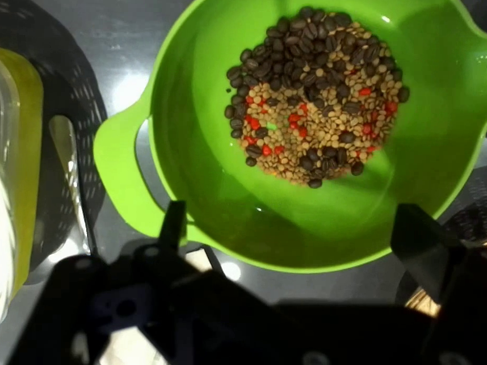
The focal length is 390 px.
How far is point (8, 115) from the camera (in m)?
0.251
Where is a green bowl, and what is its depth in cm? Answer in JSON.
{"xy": [199, 113], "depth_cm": 28.3}
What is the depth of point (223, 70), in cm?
27.8
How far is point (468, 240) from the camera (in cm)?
33.0
